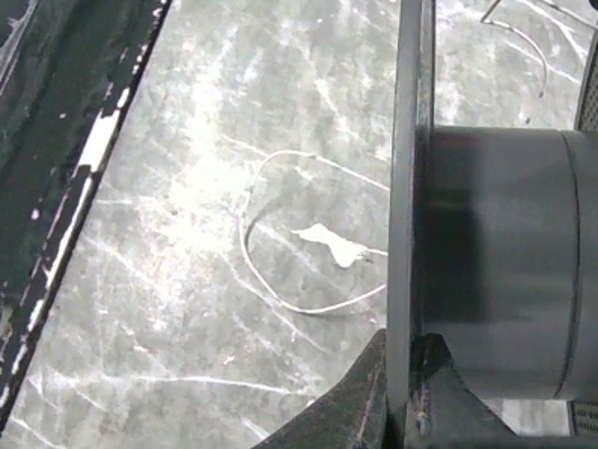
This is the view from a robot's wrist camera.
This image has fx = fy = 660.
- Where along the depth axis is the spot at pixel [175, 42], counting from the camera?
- 15.2 inches
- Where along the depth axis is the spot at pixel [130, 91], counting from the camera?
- 14.9 inches
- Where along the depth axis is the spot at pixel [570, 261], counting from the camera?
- 5.8 inches
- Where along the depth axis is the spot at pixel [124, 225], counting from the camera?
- 13.9 inches
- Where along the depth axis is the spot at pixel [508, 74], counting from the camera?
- 14.4 inches
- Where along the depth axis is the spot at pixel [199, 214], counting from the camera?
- 13.9 inches
